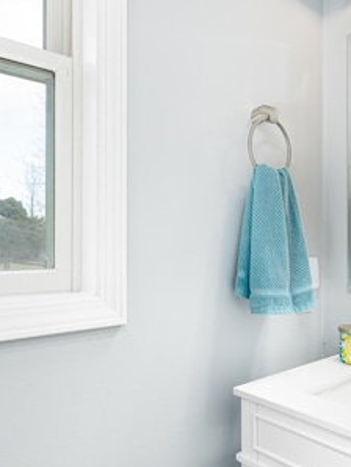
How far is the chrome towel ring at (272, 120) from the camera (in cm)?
127.3
